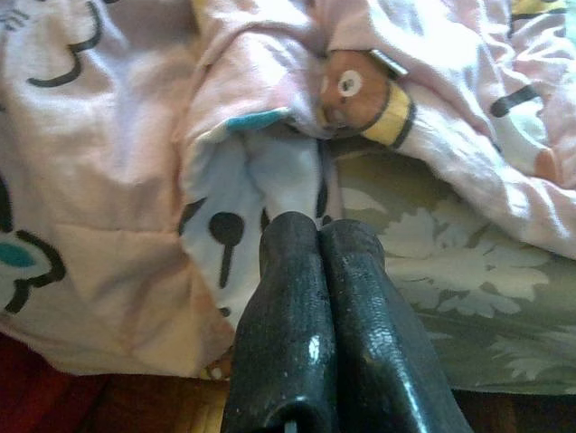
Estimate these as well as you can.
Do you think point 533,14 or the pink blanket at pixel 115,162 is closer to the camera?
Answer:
pink blanket at pixel 115,162
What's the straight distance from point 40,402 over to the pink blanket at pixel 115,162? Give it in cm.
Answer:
41.9
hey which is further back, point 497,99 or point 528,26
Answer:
point 528,26
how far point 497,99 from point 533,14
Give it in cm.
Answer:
10.8
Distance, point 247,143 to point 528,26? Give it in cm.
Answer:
24.7
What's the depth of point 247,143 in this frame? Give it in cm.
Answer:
16.8
